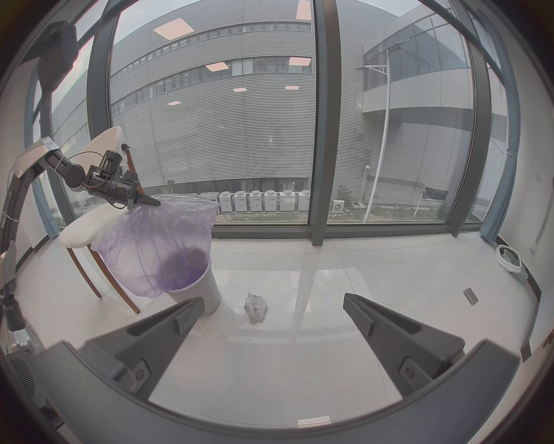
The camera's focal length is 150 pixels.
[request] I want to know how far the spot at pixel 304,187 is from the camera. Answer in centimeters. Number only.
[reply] 91.8
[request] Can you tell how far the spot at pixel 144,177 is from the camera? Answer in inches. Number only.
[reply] 34.3
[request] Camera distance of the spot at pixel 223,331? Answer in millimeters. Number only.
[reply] 499
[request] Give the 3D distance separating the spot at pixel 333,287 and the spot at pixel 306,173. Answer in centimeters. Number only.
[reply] 64.1
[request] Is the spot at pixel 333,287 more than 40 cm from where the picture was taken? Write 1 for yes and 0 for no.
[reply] 1
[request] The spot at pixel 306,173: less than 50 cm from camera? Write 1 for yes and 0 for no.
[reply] 0
